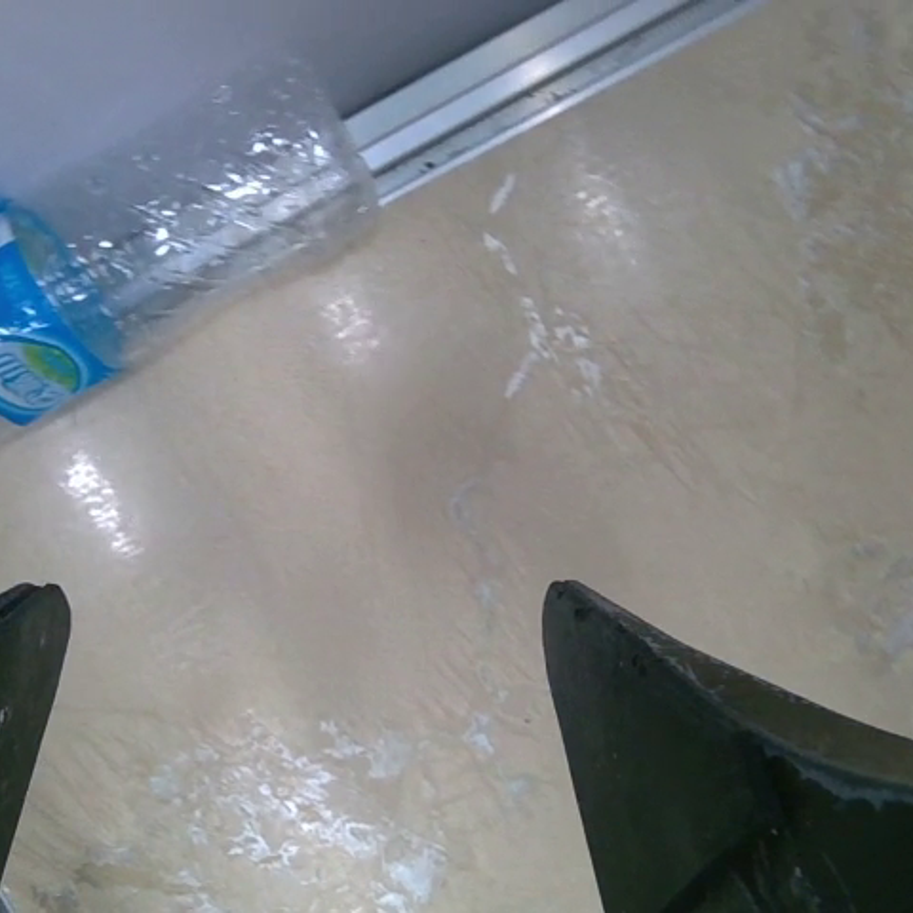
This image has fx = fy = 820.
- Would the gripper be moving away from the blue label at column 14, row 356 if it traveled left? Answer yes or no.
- no
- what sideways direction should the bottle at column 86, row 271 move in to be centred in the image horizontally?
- right
